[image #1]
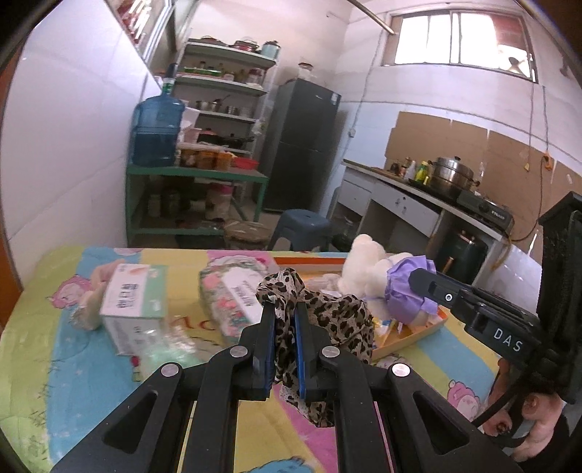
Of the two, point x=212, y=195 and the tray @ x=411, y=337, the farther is point x=212, y=195.
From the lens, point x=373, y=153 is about 6.4 ft away.
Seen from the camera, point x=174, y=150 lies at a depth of 3.4 ft.
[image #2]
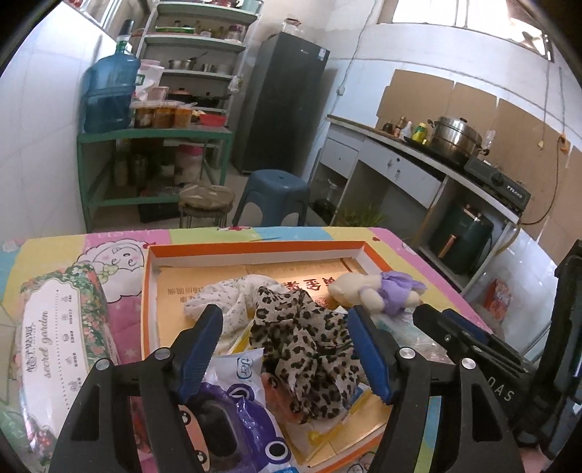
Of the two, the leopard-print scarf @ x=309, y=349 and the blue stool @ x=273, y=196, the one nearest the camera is the leopard-print scarf.
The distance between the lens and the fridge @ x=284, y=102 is 5.9 ft.
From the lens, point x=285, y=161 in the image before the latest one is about 7.3 ft away.
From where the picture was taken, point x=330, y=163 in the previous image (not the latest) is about 8.1 ft away.
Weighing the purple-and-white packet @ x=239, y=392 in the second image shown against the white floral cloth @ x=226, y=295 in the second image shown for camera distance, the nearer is the purple-and-white packet.
